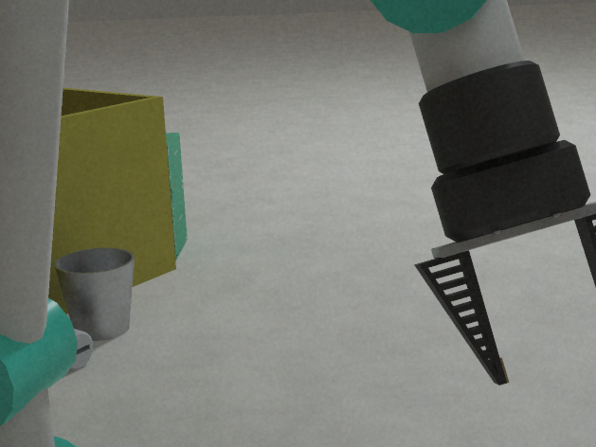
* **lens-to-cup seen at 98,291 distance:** 94.7 centimetres
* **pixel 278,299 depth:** 106.7 centimetres
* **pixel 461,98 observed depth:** 49.7 centimetres
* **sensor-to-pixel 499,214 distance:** 50.4 centimetres
